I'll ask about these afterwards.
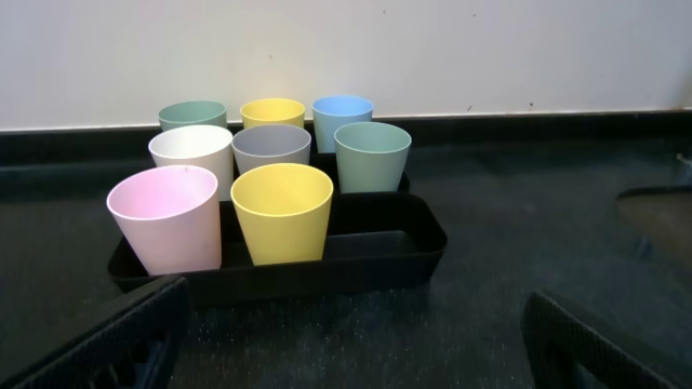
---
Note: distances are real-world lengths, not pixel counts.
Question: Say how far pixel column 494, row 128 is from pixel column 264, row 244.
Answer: 419 mm

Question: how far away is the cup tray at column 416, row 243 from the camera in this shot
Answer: 338 mm

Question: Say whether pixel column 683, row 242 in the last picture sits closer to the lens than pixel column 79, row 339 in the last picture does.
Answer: no

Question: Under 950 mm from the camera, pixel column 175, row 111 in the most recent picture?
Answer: yes

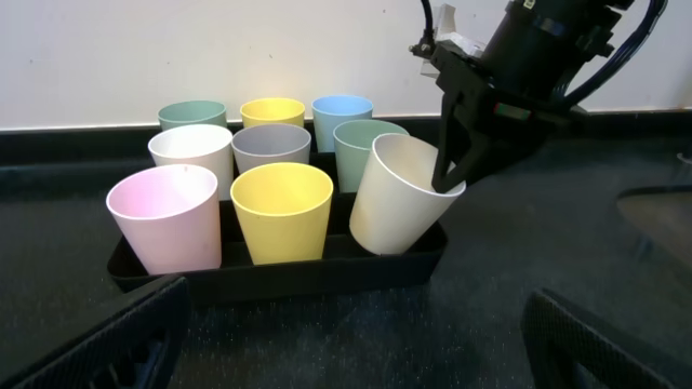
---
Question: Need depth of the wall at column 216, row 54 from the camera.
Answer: 434 mm

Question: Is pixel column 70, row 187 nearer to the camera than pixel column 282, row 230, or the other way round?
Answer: pixel column 282, row 230

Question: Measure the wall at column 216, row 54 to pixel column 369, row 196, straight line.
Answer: 297 mm

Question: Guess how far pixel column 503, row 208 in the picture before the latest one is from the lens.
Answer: 407 mm

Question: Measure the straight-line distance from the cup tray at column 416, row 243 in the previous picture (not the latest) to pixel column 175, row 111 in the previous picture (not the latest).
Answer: 316 mm

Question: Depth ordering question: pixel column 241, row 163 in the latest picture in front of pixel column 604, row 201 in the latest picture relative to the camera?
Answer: yes

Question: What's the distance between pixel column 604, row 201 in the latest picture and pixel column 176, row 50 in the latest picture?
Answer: 554 mm

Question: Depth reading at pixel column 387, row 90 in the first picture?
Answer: 486 mm

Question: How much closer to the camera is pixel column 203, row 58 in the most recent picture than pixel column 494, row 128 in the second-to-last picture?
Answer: 91 mm

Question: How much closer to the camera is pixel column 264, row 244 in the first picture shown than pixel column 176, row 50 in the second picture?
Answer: 171 mm

